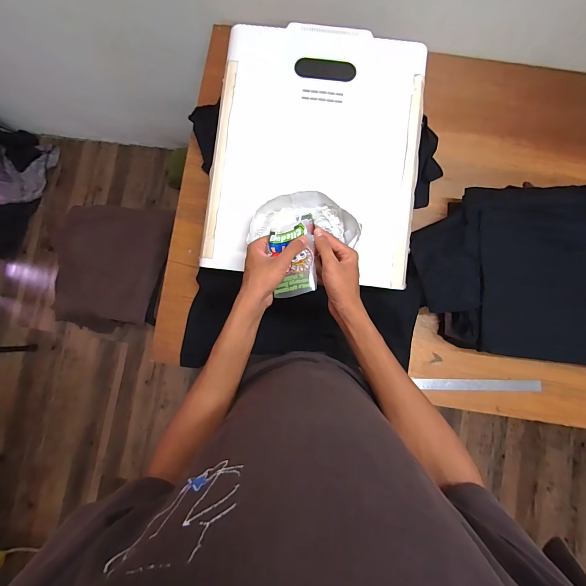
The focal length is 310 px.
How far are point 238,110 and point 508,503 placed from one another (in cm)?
196.7

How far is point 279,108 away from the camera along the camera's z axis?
2.012 feet

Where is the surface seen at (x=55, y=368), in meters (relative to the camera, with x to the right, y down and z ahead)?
(-1.179, 0.374, 1.515)

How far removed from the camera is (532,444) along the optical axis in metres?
1.46

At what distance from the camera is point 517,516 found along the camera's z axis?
1459 millimetres

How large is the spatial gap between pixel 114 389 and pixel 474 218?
163.1 cm

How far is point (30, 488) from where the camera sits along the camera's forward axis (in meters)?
1.44

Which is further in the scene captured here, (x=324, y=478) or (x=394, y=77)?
(x=394, y=77)

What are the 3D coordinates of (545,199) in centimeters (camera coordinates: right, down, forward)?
(57.3, -21.2, 69.4)

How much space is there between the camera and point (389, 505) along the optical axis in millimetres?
225

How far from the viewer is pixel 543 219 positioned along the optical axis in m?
0.69

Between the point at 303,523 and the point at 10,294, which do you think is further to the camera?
the point at 10,294

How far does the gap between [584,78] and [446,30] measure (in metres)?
0.46

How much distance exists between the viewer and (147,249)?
966 millimetres

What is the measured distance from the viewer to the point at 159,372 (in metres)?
1.49

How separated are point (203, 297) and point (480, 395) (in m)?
0.70

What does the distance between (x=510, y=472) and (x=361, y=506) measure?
174.7 centimetres

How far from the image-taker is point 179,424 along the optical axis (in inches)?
15.41

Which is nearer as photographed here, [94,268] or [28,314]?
[94,268]

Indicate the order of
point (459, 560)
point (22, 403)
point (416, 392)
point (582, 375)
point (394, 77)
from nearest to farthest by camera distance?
point (459, 560), point (416, 392), point (394, 77), point (582, 375), point (22, 403)

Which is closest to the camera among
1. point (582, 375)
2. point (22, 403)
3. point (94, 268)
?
point (582, 375)

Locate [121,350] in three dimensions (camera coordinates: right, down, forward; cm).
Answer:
(-83.6, 27.9, 149.3)

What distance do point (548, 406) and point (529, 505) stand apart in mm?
1166
